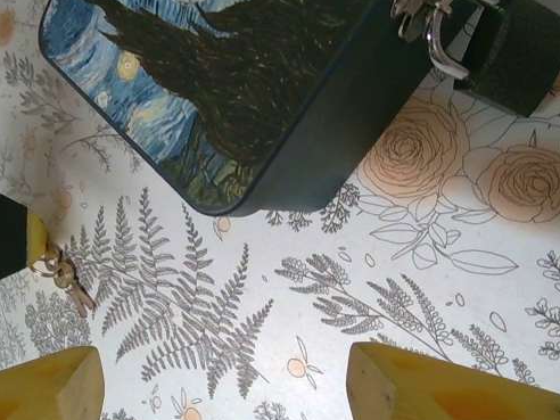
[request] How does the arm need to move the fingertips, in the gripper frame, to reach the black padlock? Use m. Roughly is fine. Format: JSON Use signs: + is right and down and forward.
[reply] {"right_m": 0.09, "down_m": -0.05, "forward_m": 0.07}
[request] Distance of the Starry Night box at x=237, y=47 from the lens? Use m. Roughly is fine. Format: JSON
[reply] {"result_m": 0.13}
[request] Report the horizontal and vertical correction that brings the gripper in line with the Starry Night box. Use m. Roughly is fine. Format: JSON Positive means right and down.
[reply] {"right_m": 0.00, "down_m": -0.06}
